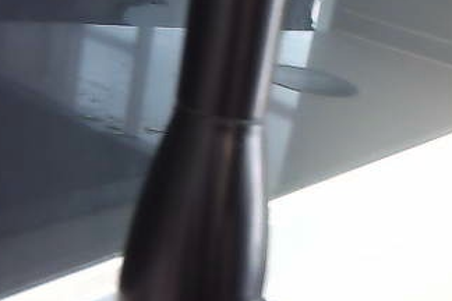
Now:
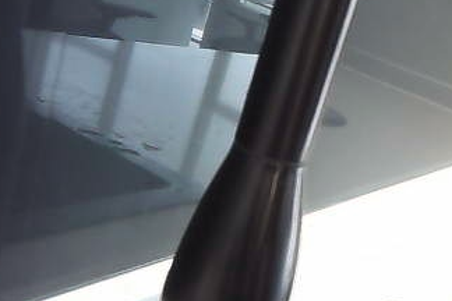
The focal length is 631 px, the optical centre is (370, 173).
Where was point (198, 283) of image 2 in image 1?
[155, 267]
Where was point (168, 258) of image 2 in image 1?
hidden
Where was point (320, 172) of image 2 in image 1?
[325, 141]
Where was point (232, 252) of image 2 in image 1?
[189, 229]
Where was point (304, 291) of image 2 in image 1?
[316, 269]
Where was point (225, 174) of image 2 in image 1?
[174, 138]
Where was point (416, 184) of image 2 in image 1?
[431, 149]
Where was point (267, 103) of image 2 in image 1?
[212, 49]
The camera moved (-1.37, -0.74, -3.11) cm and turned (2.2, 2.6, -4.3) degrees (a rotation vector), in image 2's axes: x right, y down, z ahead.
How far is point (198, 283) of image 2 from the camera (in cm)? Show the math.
Same point in image 1: (155, 267)
Lens distortion: small
Without the rotation = (155, 267) rotated by (-2.2, -2.6, 4.3) degrees = (114, 276)
Shift in x = 114 − 198 = -84 px
Pixels from centre = 114 − 370 = -256 px
Depth = (focal length × move right − pixels from centre × move ahead) / shift = (631 × (-1.37) − (-256) × (-3.11)) / (-84) = (-864.47 − 796.16) / (-84) = -1660.63 / (-84) = 19.8 cm
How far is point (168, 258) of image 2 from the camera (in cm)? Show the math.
Same point in image 1: hidden, so can't triangulate
Depth ≈ 31.7 cm
